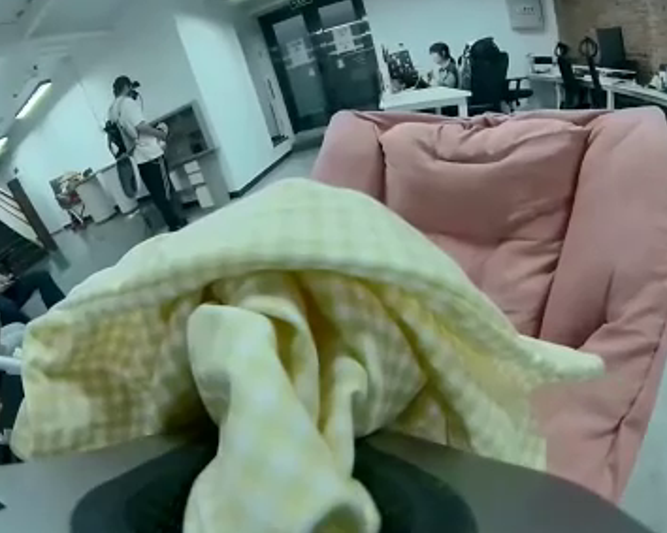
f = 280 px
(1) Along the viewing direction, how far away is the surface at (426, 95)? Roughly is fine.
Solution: 2.04 m.
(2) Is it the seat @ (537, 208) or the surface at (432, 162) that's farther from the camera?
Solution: The surface at (432, 162).
